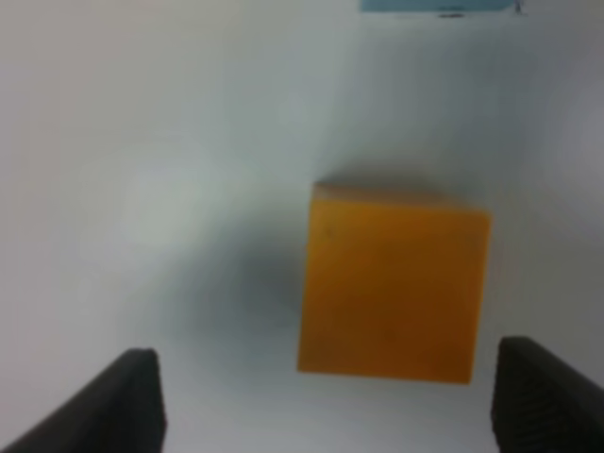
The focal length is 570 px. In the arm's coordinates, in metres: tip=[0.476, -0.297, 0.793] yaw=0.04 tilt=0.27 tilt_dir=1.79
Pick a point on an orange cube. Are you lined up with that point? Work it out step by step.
Orange cube: at (392, 288)
Going straight down, the gripper lands at: (322, 356)
Offset right in the picture ≈ 0.016 m
Offset up in the picture ≈ 0.016 m
Picture right, in the arm's axes = (cos(yaw), sin(yaw)) = (cos(0.04), sin(0.04)) = (0.999, 0.040)
Picture up, in the arm's axes = (-sin(yaw), cos(yaw)) = (-0.040, 0.999)
Move = offset right * picture right + offset up * picture up = 0.016 * (0.999, 0.040) + 0.016 * (-0.040, 0.999) = (0.015, 0.017) m
New position = tip + move = (0.476, -0.297) + (0.015, 0.017) = (0.491, -0.280) m
Length of the move = sqrt(0.015^2 + 0.017^2) = 0.023 m
Lined up (within 0.02 m)? 0.023 >= 0.02, so no
